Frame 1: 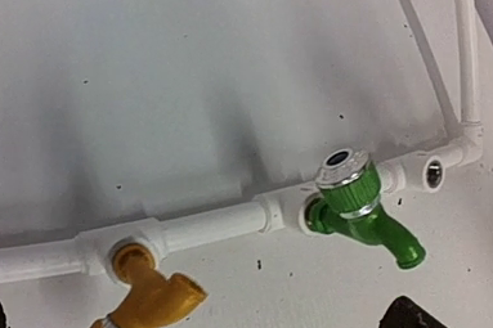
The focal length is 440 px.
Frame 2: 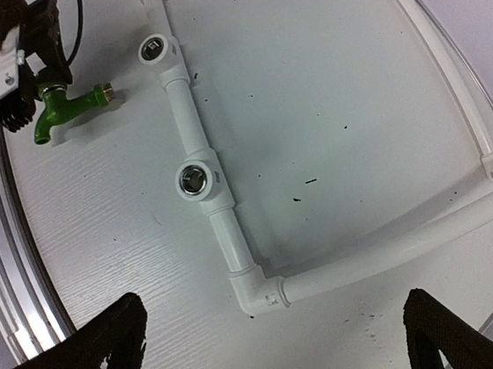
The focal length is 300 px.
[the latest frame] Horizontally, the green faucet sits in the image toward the left.
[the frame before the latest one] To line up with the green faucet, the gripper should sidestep right.
